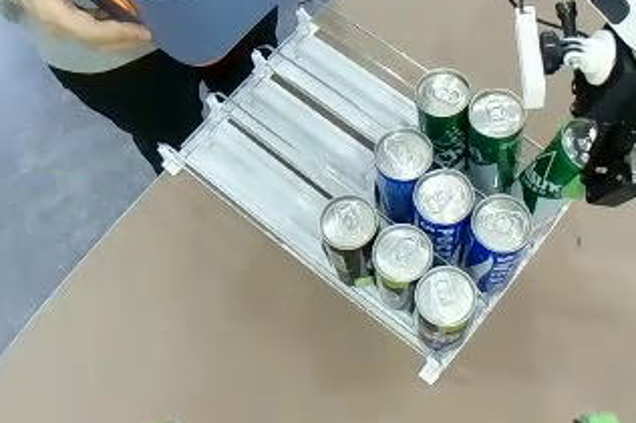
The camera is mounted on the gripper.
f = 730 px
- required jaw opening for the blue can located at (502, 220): 4.5 cm
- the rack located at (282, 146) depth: 78.4 cm
